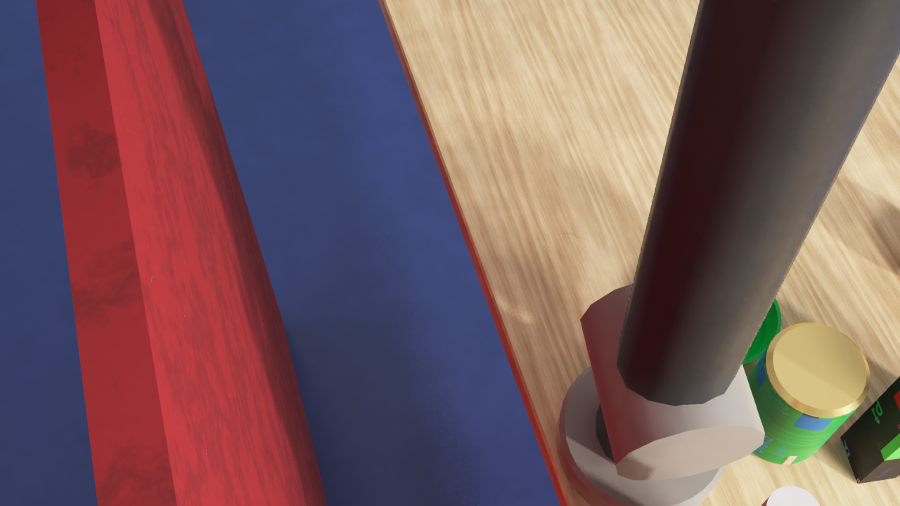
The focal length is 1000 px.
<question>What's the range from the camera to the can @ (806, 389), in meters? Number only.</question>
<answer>0.703</answer>
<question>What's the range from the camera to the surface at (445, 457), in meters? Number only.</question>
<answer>1.543</answer>
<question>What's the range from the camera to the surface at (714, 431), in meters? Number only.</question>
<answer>0.626</answer>
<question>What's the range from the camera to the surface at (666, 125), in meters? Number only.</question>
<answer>0.961</answer>
